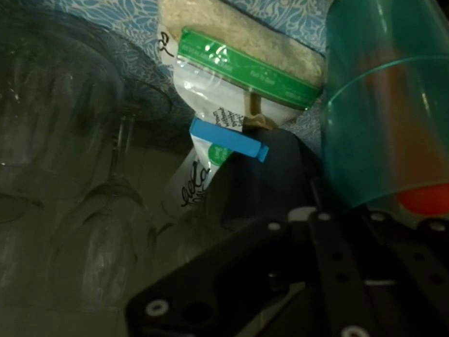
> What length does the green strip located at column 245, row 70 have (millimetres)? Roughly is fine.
99
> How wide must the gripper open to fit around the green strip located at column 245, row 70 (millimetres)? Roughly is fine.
19
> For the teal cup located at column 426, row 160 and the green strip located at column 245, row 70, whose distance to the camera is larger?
green strip
